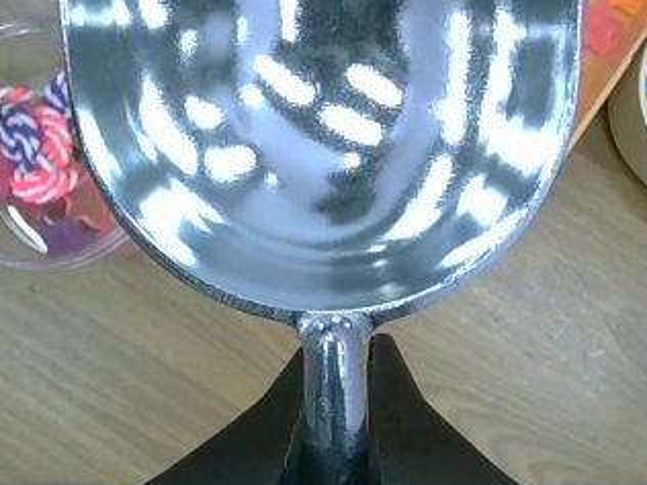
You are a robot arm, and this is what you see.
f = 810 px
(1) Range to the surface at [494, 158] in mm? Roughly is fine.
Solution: 103 mm
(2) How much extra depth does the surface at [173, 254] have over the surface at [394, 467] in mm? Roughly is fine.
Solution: 22 mm
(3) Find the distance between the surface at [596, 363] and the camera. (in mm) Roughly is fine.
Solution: 323 mm
